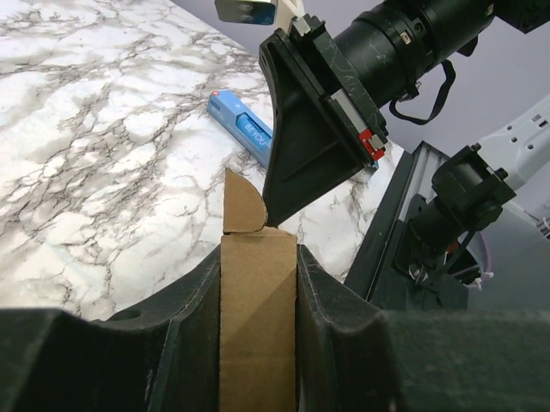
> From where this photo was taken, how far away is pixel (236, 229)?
~11.6 cm.
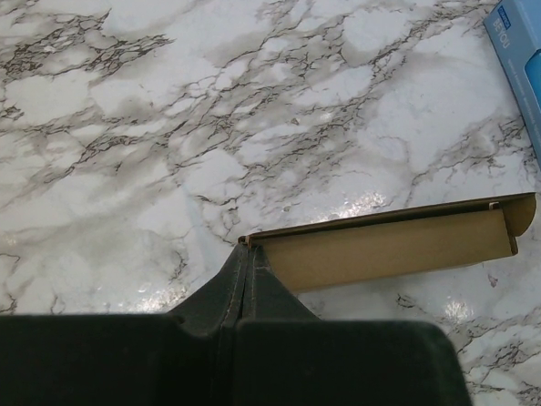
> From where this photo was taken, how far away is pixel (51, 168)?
~23.9 cm.
